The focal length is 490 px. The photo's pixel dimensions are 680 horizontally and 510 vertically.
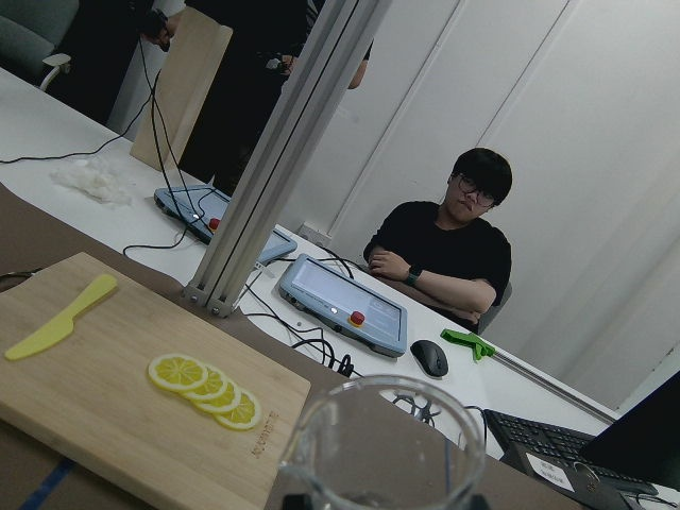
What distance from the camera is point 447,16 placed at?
2231mm

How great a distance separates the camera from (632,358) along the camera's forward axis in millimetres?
2095

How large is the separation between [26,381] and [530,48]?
93.76 inches

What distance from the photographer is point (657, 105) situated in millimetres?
2241

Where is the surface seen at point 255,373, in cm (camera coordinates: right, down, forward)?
(-10.0, 14.0, 57.2)

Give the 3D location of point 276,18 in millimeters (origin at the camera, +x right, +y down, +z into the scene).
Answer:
(-148, -538, 1126)

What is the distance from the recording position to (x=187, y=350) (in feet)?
1.80

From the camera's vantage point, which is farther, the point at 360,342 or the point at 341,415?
the point at 360,342

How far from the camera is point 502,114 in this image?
2328mm

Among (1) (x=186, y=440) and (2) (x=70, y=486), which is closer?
(2) (x=70, y=486)

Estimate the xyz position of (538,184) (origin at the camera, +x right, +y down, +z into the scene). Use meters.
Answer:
(0.970, -0.340, 2.421)

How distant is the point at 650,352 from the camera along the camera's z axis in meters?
2.03

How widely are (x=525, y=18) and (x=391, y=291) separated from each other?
62.80 inches

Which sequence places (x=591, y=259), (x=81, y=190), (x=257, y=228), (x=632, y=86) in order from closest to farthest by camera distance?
(x=257, y=228)
(x=81, y=190)
(x=632, y=86)
(x=591, y=259)

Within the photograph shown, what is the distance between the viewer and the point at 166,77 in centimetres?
118.9

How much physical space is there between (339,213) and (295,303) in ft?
5.22

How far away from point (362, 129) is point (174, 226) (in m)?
1.56

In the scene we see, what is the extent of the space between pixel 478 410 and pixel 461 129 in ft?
5.50

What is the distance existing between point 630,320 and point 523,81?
1.19 meters

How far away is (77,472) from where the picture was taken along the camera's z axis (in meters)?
0.39

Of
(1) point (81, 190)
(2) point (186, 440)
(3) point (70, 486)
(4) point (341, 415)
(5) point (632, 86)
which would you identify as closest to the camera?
(4) point (341, 415)

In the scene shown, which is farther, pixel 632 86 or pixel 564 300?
pixel 564 300

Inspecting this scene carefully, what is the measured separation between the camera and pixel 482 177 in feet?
5.17
